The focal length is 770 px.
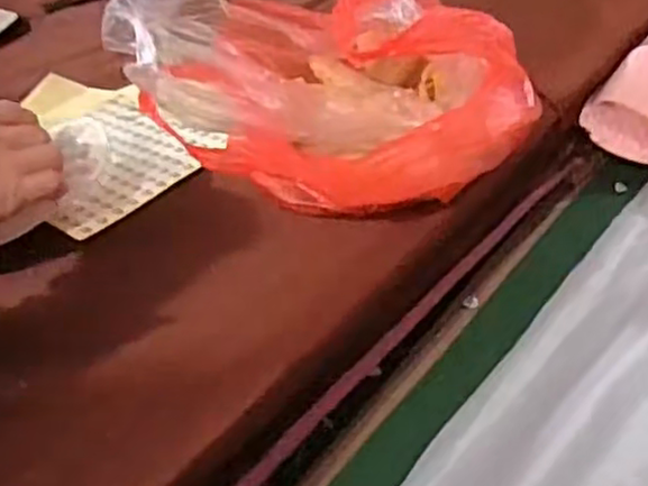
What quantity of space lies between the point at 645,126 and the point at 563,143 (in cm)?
9.4

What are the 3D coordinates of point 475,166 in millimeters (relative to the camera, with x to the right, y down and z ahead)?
(102, -51, 514)

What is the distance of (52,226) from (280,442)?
0.825ft

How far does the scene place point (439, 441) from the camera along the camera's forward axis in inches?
18.97

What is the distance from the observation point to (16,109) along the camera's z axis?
0.55m

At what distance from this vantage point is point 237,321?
0.49 m

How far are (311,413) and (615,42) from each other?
598mm

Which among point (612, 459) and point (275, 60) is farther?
point (275, 60)

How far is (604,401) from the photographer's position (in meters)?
0.49

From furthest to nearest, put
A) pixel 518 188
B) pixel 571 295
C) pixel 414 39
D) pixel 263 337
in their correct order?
pixel 518 188, pixel 571 295, pixel 263 337, pixel 414 39

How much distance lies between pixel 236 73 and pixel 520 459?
312 mm

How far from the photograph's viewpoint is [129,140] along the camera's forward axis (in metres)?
0.69

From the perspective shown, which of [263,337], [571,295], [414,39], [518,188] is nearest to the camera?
[414,39]

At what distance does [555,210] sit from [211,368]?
379 mm

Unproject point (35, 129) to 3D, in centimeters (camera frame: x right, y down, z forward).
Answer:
(-19.4, -7.5, 56.1)

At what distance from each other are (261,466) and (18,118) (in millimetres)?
288

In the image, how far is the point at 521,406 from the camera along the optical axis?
0.49 meters

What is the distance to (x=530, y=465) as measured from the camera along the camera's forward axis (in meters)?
0.46

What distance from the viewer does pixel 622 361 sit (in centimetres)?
51.7

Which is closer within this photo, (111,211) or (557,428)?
(557,428)

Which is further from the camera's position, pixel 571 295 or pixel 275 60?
pixel 275 60

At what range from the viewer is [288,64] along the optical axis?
636 millimetres

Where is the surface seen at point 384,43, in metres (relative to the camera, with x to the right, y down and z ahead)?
(0.035, -0.110, 0.436)
